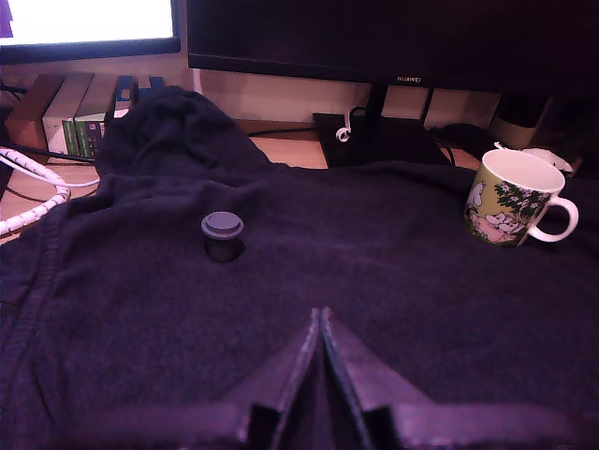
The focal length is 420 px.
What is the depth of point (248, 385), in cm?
8.4
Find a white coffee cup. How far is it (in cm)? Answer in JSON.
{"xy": [517, 199], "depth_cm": 41.8}
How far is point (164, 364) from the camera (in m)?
0.296
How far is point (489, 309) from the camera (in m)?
0.378
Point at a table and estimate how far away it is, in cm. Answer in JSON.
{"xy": [393, 281], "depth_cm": 38.9}
